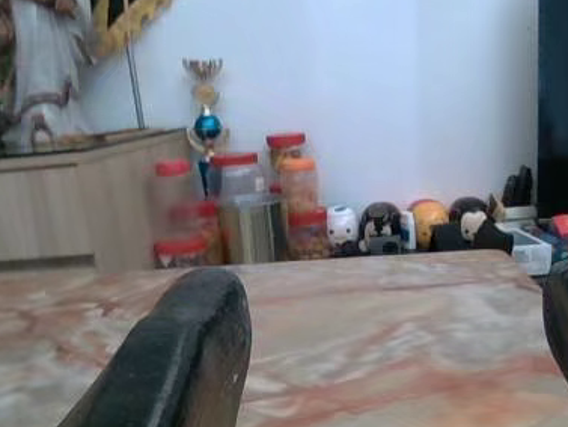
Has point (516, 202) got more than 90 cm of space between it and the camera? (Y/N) Y
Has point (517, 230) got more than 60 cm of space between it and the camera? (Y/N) Y
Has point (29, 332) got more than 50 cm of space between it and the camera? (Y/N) Y
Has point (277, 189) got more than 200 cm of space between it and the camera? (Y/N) N
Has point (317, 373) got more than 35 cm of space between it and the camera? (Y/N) Y
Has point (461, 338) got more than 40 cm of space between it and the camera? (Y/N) Y
